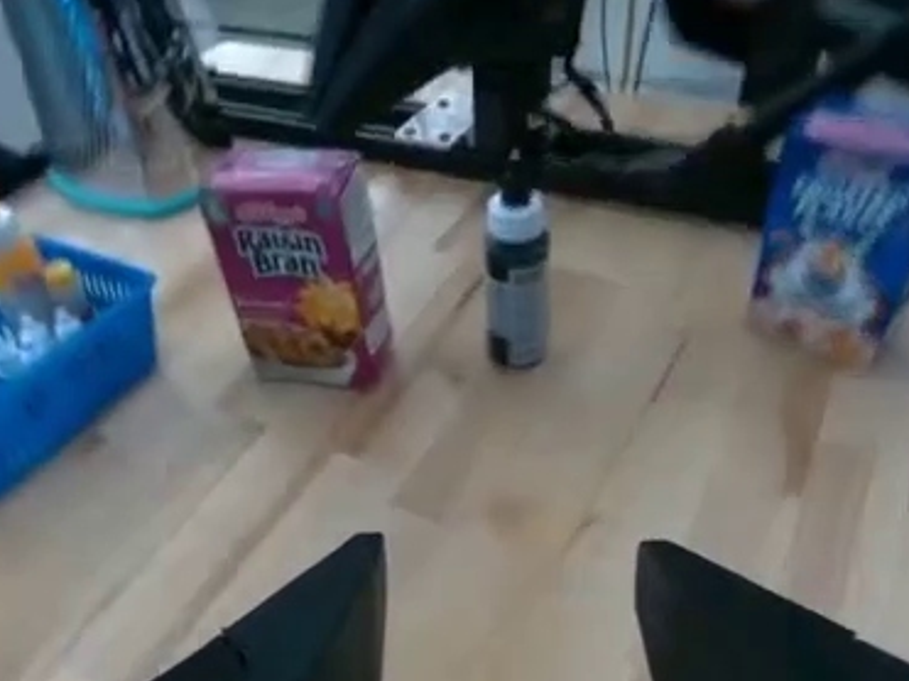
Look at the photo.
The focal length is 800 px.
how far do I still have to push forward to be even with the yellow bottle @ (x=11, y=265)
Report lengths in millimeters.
Estimated 331 mm.
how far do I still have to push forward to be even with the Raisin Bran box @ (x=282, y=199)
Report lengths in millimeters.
Estimated 287 mm.
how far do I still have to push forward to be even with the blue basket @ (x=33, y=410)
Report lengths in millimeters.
Estimated 285 mm.
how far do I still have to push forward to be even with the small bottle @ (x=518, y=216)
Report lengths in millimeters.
Estimated 304 mm.
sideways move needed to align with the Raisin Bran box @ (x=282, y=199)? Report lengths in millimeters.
85 mm to the left.
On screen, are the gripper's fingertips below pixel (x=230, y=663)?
No.
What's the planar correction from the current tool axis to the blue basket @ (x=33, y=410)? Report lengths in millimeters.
Go 219 mm to the left and 72 mm down.
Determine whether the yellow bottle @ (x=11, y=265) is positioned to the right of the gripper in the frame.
no
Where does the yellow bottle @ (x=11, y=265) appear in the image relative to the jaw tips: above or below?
In the image, the yellow bottle @ (x=11, y=265) is above the jaw tips.
